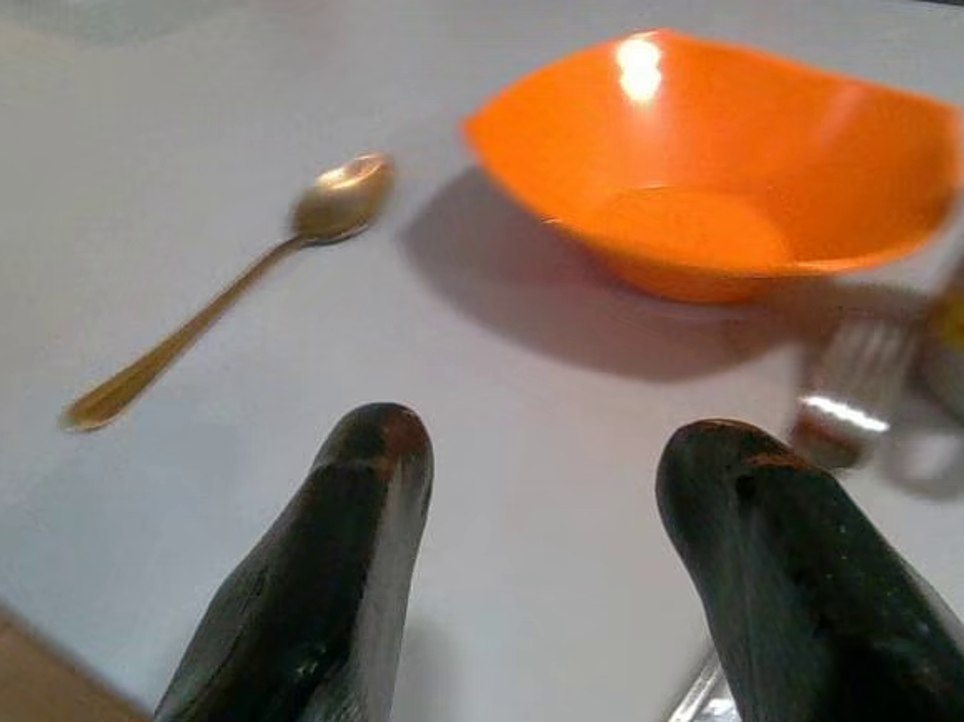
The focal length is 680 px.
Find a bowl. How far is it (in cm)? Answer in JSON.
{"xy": [716, 158], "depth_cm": 31.8}
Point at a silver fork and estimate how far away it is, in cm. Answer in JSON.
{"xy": [849, 396], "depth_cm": 22.9}
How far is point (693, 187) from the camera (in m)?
0.319
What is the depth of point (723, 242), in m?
0.294
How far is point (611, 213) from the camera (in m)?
0.305
